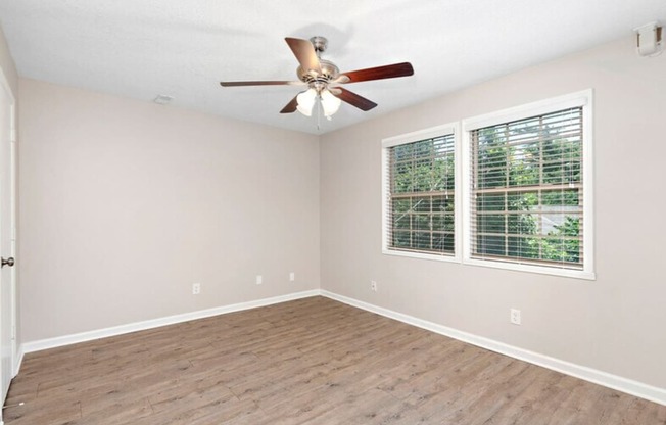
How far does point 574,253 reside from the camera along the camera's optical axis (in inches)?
109

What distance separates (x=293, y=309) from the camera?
457cm

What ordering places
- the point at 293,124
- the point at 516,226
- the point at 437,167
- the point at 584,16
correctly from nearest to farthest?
1. the point at 584,16
2. the point at 516,226
3. the point at 437,167
4. the point at 293,124

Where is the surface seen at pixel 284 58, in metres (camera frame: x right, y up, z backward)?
(-0.39, 1.25, -2.79)

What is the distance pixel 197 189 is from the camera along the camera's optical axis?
4207 millimetres

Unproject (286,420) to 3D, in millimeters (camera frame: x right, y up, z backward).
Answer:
(-292, -1304, -2156)

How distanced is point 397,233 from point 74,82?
3.74 meters

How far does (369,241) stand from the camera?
14.9ft

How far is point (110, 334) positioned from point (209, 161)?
7.14ft

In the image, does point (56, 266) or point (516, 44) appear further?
point (56, 266)

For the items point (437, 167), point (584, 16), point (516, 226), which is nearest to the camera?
point (584, 16)

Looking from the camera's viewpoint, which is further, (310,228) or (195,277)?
(310,228)

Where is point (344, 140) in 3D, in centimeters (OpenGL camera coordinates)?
(17, 103, -491)

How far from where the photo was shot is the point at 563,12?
2168 millimetres

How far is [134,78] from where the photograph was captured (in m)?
3.18

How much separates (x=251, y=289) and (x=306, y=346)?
161 cm

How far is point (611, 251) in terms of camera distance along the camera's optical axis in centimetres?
254

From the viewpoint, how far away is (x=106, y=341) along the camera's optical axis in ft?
11.3

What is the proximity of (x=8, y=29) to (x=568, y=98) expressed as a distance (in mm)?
4115

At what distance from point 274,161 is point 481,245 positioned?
2.94 metres

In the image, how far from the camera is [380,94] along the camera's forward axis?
11.7 feet

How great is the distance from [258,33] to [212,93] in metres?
1.38

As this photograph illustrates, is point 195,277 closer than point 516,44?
No
